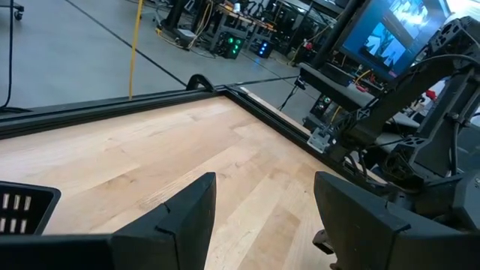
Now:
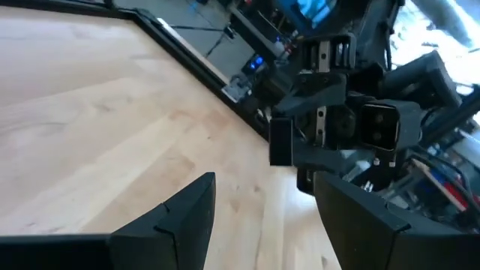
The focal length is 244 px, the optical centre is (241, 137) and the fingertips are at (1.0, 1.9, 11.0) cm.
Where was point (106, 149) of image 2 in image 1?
[231, 211]
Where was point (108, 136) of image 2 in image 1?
[230, 199]
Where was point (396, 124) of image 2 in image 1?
out of view
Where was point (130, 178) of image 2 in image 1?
[253, 236]
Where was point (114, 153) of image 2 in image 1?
[237, 214]
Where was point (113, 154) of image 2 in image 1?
[237, 215]
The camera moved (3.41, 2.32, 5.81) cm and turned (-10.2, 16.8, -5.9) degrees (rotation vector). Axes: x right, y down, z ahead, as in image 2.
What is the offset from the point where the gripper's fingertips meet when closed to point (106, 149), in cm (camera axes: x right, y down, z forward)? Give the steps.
Match in image 1: (231, 211)
Lens distortion: small
Without the rotation = (231, 211) rotated by (10.2, -16.8, 5.9) degrees = (152, 163)
Disparity in x = 152 - 106 = 46 px
Pixels from centre = 152 - 241 = -89 px
Depth = (focal length * move right - pixels from centre * move ahead) / disparity = (244 * 3.41 - (-89) * 5.81) / 46 = (832.04 - (-517.09)) / 46 = 1349.13 / 46 = 29.3 cm
Right of the camera ~ -16.5 cm
Down from the camera ~ 1.5 cm
From the fingertips = (right, down, depth) - fingertips = (-16.5, 1.5, 29.3) - (1.0, 1.9, 11.0) = (-17.5, -0.4, 18.3) cm
Between the fingers? no
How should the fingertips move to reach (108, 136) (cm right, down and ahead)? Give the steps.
Match in image 1: (230, 199)
Lens distortion: small
Without the rotation = (230, 199) rotated by (10.2, -16.8, 5.9) degrees = (152, 151)
Disparity in x = 152 - 108 = 44 px
Pixels from centre = 152 - 241 = -89 px
Depth = (focal length * move right - pixels from centre * move ahead) / disparity = (244 * 3.41 - (-89) * 5.81) / 44 = (832.04 - (-517.09)) / 44 = 1349.13 / 44 = 30.7 cm
Right of the camera ~ -17.0 cm
Down from the camera ~ -0.2 cm
From the fingertips = (right, down, depth) - fingertips = (-17.0, -0.2, 30.7) - (1.0, 1.9, 11.0) = (-18.0, -2.1, 19.7) cm
Between the fingers? no
